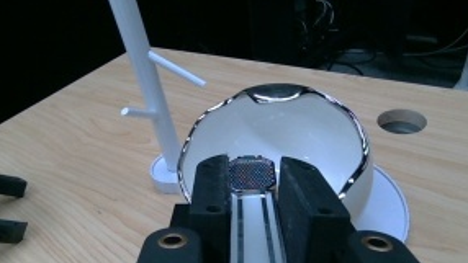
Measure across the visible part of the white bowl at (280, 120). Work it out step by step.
Real span ≈ 13.0 cm
Edge pixels: (188, 137), (370, 156)
Apparent span = √((370 - 188)² + (156 - 137)²) = 183 px
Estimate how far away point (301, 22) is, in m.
1.624
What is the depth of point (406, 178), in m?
0.324
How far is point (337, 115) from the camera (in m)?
0.248
